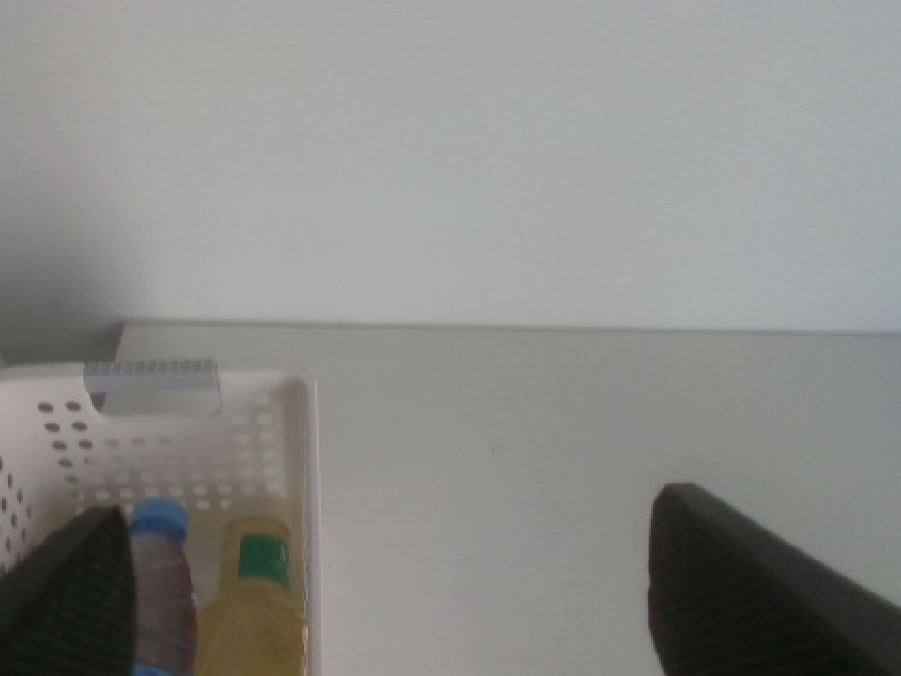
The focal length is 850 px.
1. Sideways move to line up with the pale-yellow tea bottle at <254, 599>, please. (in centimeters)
left: 6.9
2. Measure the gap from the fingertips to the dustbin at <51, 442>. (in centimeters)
43.7
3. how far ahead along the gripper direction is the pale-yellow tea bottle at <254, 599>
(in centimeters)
28.3
